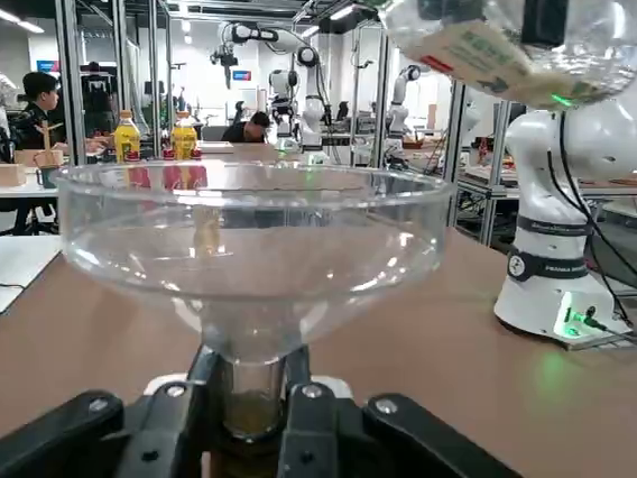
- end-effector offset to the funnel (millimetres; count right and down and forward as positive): [+6, -49, -53]
